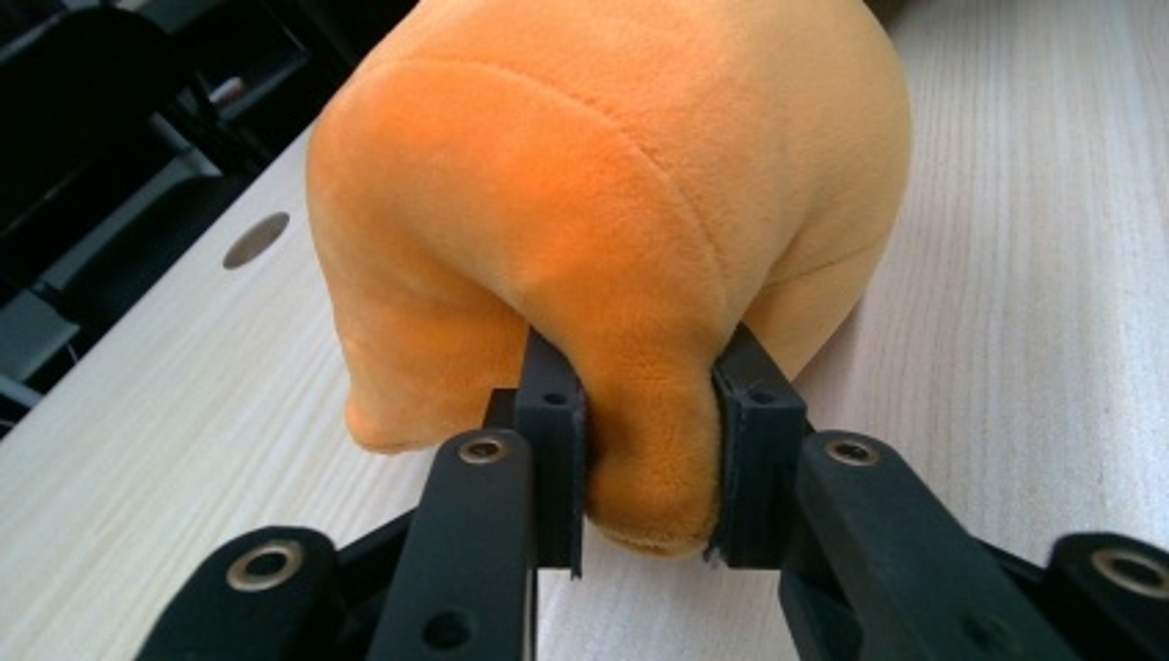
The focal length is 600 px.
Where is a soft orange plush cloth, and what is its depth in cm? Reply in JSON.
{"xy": [607, 169], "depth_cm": 7.4}
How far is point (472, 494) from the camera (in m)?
0.063
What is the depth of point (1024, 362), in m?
0.130
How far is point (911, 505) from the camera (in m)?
0.061
